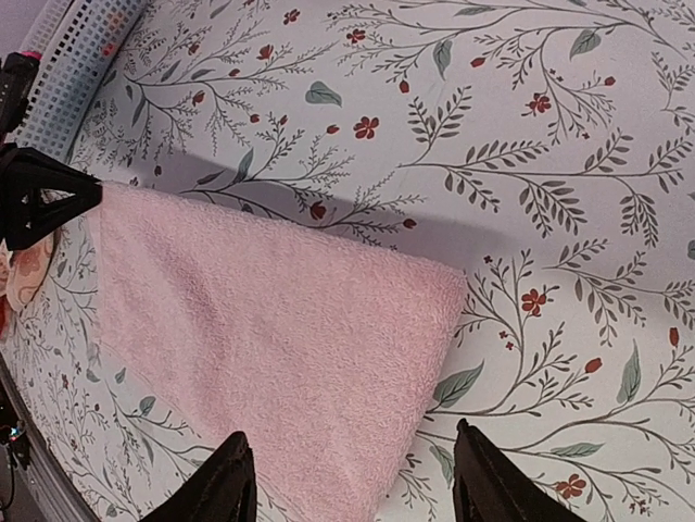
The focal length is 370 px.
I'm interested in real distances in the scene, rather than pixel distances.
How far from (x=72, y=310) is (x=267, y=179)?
0.961ft

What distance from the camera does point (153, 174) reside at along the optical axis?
0.30 meters

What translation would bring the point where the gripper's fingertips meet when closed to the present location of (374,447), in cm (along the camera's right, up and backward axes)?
(1.1, -4.0, -7.2)

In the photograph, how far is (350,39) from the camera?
23.8cm

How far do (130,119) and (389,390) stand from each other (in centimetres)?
37.3

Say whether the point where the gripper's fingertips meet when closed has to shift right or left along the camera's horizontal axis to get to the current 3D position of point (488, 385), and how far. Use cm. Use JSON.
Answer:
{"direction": "right", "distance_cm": 7.1}

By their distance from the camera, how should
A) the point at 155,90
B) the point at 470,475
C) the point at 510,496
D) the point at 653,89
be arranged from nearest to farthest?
the point at 510,496 → the point at 470,475 → the point at 653,89 → the point at 155,90

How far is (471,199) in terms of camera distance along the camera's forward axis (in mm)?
192

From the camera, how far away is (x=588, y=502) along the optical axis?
14.2 centimetres

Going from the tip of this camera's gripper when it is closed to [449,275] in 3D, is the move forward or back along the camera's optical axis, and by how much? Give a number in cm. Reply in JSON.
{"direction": "forward", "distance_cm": 6.9}

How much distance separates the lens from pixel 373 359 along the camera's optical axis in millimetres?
174

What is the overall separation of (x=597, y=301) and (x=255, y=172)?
0.751ft

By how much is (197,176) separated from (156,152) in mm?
71

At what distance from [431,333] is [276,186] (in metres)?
0.14

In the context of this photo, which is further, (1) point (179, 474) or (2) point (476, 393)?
(1) point (179, 474)

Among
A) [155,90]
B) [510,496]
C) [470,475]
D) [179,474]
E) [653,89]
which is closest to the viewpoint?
[510,496]

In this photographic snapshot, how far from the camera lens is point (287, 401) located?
0.20 meters

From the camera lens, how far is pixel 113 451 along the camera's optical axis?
28.3 cm

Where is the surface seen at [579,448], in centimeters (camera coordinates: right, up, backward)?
(12.1, -10.0, -15.1)

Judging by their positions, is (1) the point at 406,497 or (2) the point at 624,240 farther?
(1) the point at 406,497

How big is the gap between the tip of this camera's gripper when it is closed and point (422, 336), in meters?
0.08

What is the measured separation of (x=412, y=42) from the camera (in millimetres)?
219

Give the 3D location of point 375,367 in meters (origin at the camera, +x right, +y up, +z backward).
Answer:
(0.012, -0.052, -0.173)

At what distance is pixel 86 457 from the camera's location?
0.30 metres

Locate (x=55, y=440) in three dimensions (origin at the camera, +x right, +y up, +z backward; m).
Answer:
(-0.382, -0.237, -0.336)

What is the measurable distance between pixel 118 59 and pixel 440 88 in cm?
43.5

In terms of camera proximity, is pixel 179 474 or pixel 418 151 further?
pixel 179 474
